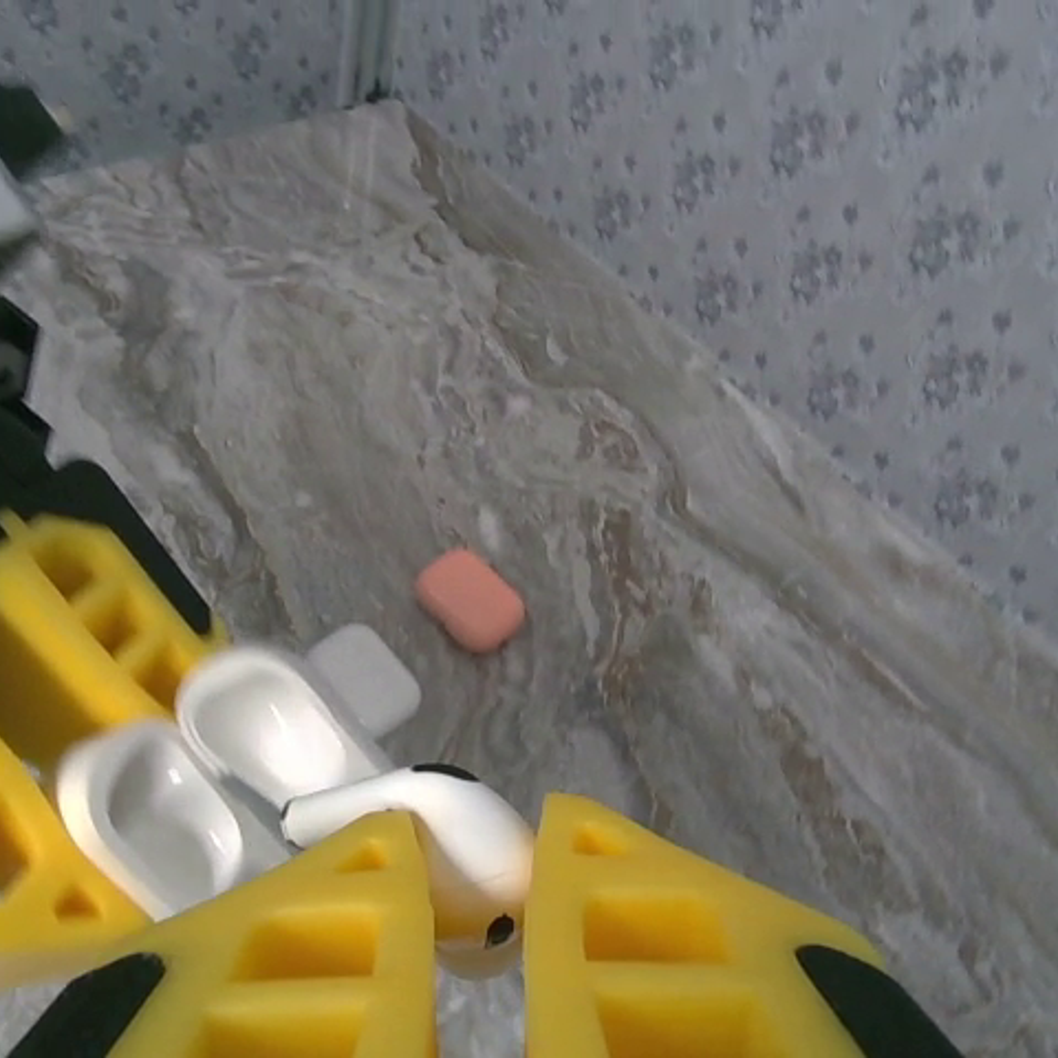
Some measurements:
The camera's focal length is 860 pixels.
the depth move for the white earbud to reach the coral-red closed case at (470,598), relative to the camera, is farther
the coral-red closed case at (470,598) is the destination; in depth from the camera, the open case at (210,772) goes farther
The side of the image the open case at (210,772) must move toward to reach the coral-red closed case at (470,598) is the right.
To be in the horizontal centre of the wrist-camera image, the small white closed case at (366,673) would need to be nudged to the right.
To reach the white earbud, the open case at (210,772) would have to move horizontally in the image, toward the right.
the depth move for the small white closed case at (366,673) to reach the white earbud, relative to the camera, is closer
